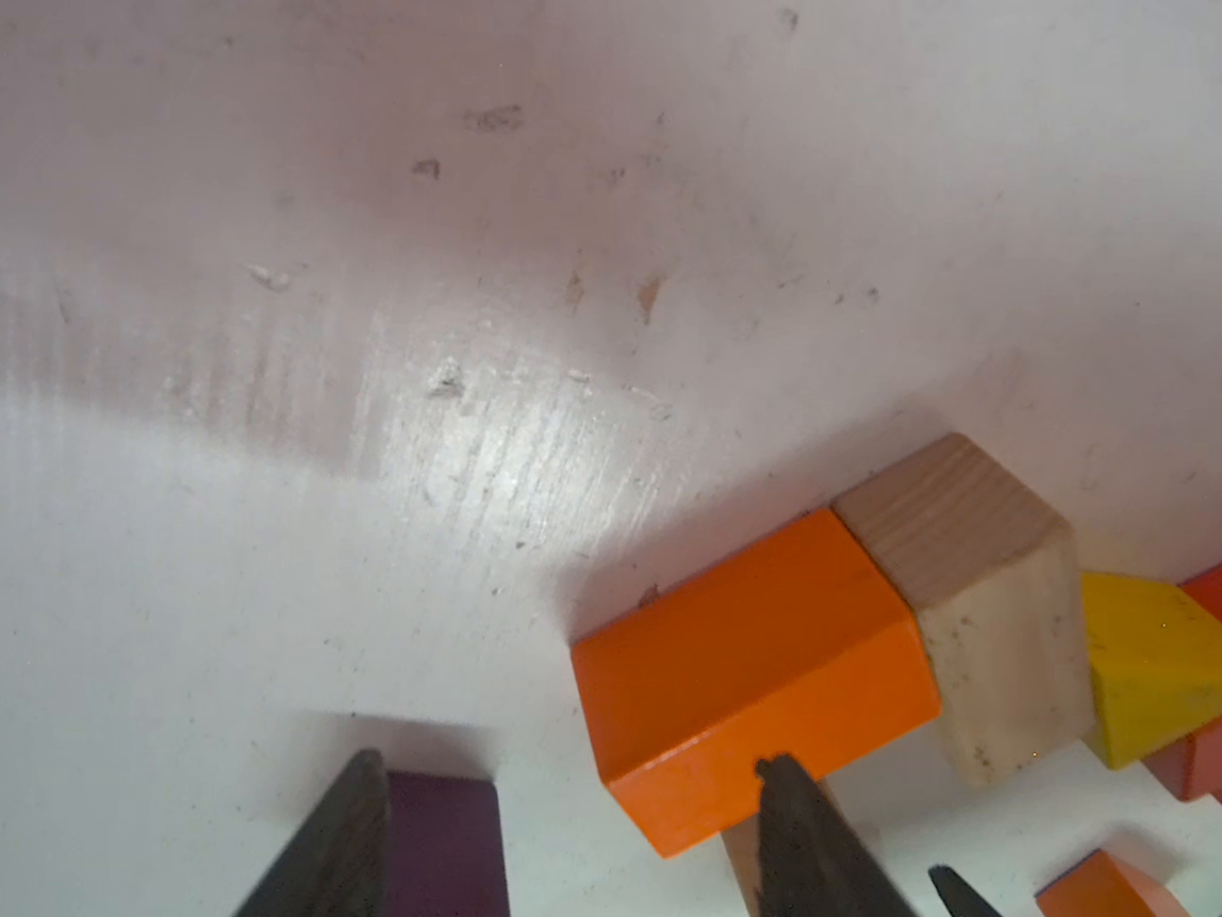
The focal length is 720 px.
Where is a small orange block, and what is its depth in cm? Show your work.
Location: (771, 659)
Opposite edges: (597, 763), (902, 599)
Size in the image = √((902 − 597)² + (763 − 599)²) = 346 px
Real size ≈ 5.9 cm
Distance = focal length × real size ÷ size in the image = 720 × 5.9 ÷ 346 = 12.3 cm
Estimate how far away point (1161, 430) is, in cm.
15.2
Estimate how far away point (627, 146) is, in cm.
10.4
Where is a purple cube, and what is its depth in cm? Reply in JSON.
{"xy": [445, 913], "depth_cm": 13.5}
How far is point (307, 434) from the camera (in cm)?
11.4
